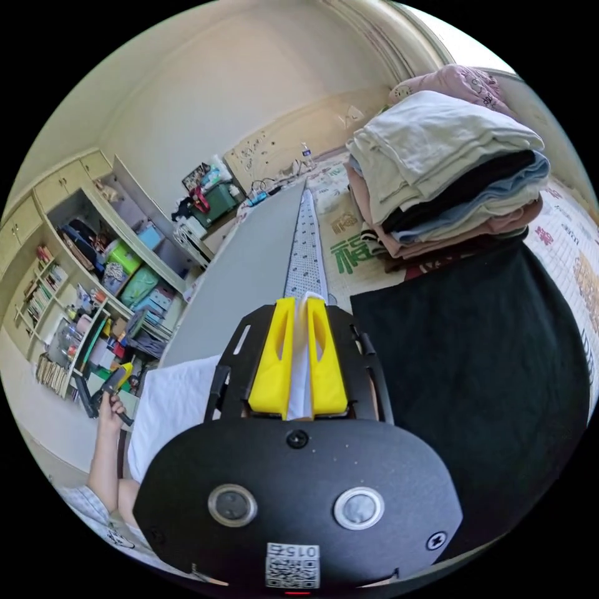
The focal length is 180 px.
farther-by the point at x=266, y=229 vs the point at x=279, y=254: 32.9 cm
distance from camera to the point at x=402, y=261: 40.6 cm
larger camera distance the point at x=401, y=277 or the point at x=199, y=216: the point at x=199, y=216
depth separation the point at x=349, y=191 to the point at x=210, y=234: 166.2 cm
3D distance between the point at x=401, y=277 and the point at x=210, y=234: 290.8 cm
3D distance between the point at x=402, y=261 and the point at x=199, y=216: 333.0 cm
